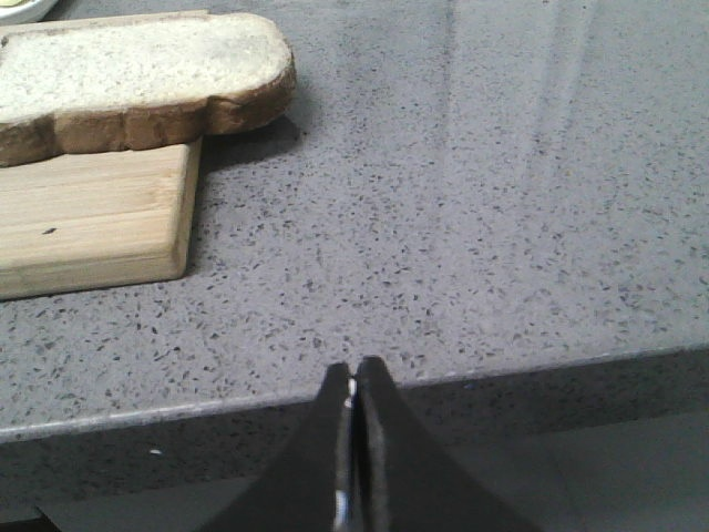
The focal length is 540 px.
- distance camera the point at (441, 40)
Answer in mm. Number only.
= 346
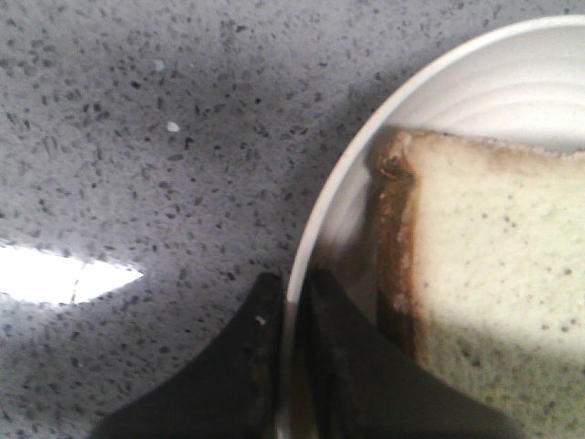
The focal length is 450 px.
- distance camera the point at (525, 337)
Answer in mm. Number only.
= 100
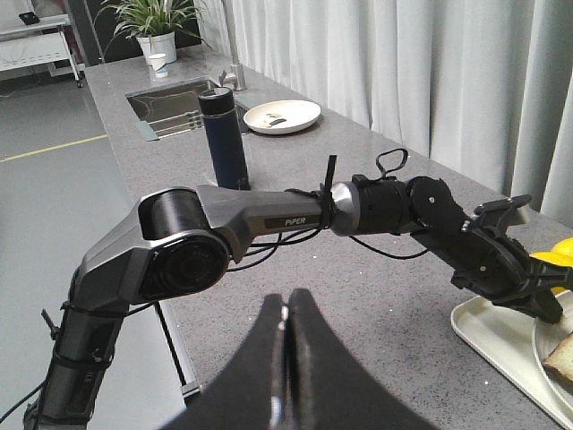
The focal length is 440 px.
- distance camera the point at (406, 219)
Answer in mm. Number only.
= 444
